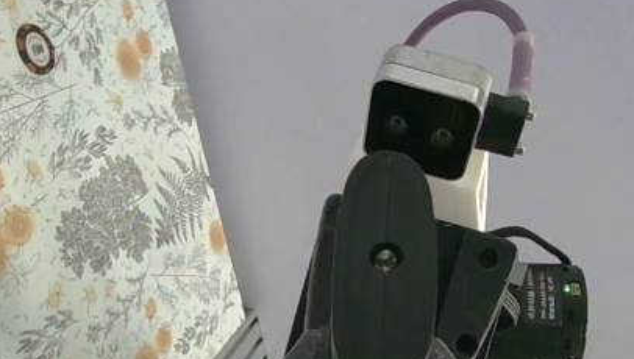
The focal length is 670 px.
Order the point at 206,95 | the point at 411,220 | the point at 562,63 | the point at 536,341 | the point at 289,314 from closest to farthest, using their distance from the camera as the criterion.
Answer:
the point at 411,220 < the point at 536,341 < the point at 562,63 < the point at 206,95 < the point at 289,314

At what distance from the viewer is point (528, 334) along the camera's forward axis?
312 mm

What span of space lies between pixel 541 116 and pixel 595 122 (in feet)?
0.201

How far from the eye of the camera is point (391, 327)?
0.291ft

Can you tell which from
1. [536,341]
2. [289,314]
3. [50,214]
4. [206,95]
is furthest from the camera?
[289,314]

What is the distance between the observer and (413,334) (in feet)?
0.289

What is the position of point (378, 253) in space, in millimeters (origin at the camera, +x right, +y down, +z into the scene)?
(9, 11, 95)

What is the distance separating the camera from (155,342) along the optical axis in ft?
2.253

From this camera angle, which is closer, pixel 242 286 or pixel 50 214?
pixel 50 214

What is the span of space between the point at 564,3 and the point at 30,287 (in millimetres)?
588

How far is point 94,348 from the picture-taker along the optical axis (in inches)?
23.46

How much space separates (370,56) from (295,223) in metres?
0.231

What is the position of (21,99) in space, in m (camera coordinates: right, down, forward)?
(-0.230, -0.061, 0.564)

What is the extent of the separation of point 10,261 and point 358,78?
43.2 centimetres

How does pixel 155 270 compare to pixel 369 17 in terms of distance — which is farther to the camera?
pixel 369 17

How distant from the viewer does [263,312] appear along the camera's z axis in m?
0.924

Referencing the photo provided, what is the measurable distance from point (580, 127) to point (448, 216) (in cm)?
53.9

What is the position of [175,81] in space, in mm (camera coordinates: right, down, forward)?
(-158, -108, 804)

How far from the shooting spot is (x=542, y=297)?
31.7 cm

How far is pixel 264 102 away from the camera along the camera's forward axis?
0.840 m

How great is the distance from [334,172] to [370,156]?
739 mm

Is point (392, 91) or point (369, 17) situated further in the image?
point (369, 17)

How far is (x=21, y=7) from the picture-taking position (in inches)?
22.95
